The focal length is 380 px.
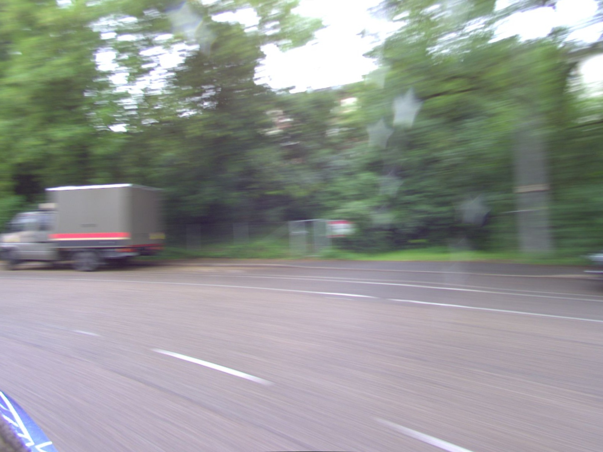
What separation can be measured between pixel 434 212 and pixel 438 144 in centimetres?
336

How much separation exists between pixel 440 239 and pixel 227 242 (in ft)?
33.4

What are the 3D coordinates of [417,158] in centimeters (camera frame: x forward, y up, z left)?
(2140, 377, -666)

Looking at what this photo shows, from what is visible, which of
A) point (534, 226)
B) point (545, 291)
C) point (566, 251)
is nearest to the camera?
point (545, 291)

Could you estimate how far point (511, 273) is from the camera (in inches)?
380

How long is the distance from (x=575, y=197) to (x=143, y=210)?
46.1 ft

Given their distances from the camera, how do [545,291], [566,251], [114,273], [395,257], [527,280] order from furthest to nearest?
[395,257] > [114,273] > [566,251] > [527,280] > [545,291]

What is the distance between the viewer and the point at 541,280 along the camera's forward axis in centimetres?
866

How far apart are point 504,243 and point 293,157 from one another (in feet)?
35.1

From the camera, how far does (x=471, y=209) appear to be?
17059mm

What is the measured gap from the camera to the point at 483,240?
56.2 ft

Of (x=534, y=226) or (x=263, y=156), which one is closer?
(x=534, y=226)

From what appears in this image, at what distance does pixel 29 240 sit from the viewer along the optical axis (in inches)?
570

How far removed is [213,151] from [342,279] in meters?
8.02

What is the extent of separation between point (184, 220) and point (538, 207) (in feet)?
49.4

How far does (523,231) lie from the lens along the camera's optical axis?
13055mm

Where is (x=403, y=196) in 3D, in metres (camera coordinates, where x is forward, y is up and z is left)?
(20.62, 1.56, -5.67)

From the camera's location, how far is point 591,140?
36.8 ft

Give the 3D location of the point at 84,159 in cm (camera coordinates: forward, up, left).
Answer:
(1970, 331, 1120)

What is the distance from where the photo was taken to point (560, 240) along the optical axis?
1050cm

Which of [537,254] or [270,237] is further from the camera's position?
[270,237]

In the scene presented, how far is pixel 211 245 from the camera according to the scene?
59.0 feet

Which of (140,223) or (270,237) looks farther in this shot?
(270,237)
